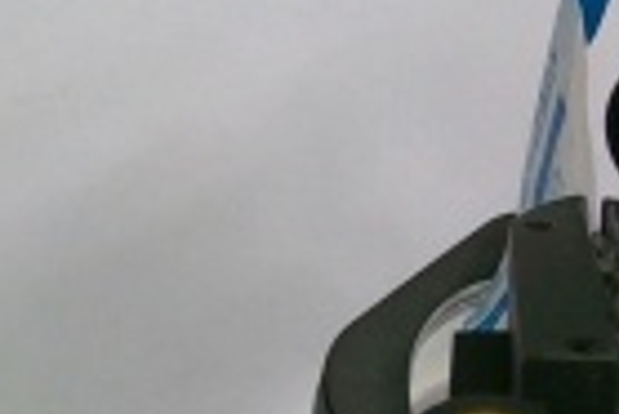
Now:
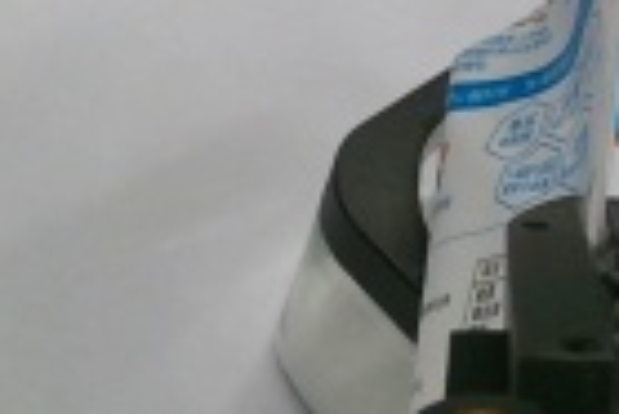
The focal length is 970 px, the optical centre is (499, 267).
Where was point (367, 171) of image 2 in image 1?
[355, 373]
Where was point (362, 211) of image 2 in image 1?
out of view
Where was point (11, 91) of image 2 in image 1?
[34, 263]
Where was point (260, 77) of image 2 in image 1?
[276, 233]
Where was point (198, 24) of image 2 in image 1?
[215, 183]
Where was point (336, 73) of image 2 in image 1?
[350, 224]
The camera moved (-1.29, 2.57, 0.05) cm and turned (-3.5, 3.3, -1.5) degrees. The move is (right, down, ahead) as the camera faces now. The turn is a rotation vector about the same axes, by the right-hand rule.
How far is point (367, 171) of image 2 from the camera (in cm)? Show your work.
In image 1: (355, 373)
Lens distortion: small
Without the rotation = (355, 373) rotated by (3.5, -3.3, 1.5) degrees = (296, 310)
Shift in y = 310 − 171 = 139 px
Pixels from centre = 310 − 267 = 43 px
Depth = (focal length × move down − pixels from centre × move ahead) / shift = (970 × 2.57 − 43 × 0.05) / 139 = (2492.9 − 2.15) / 139 = 2490.75 / 139 = 17.9 cm
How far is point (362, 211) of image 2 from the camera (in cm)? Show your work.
In image 1: out of view, so can't triangulate
Depth by eye ≈ 17.4 cm
